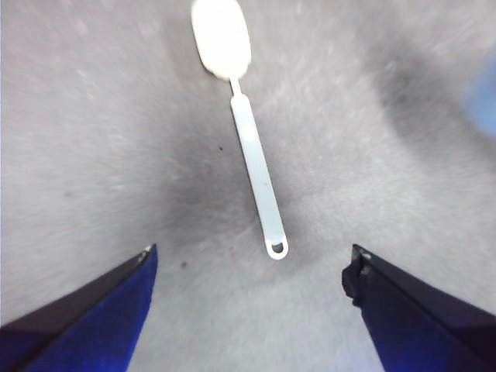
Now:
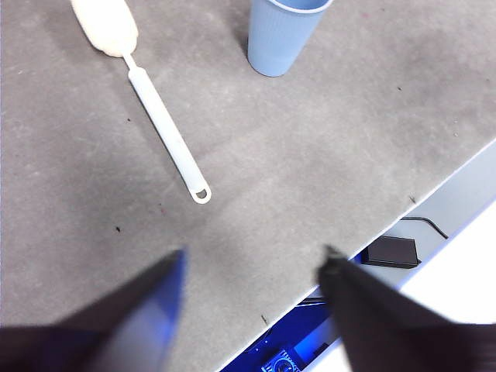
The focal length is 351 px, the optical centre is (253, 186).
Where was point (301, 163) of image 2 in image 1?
[398, 237]
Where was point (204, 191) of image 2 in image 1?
[281, 244]
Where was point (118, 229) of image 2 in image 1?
[184, 265]
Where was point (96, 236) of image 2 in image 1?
[160, 268]
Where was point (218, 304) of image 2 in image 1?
out of view
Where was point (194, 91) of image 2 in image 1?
[295, 129]
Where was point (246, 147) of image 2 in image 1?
[338, 204]
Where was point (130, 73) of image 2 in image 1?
[233, 99]
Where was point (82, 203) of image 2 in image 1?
[155, 228]
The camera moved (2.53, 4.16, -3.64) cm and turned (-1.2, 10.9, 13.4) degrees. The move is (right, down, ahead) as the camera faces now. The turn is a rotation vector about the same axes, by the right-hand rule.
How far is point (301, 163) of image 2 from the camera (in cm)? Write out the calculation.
In image 1: (398, 237)
Lens distortion: small
With the camera's turn undone = (398, 237) rotated by (1.2, -10.9, -13.4) degrees = (331, 201)
Shift in y = 201 - 163 = 38 px
Pixels from centre = 201 - 186 = 15 px
Depth = (focal length * move down - pixels from centre * move ahead) / shift = (351 * 4.16 - 15 * (-3.64)) / 38 = (1460.16 - (-54.6)) / 38 = 1514.76 / 38 = 39.9 cm
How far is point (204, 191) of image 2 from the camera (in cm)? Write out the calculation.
In image 1: (281, 244)
Lens distortion: small
With the camera's turn undone = (281, 244) rotated by (1.2, -10.9, -13.4) degrees = (226, 236)
Shift in y = 236 - 191 = 45 px
Pixels from centre = 236 - 186 = 50 px
Depth = (focal length * move down - pixels from centre * move ahead) / shift = (351 * 4.16 - 50 * (-3.64)) / 45 = (1460.16 - (-182)) / 45 = 1642.16 / 45 = 36.5 cm
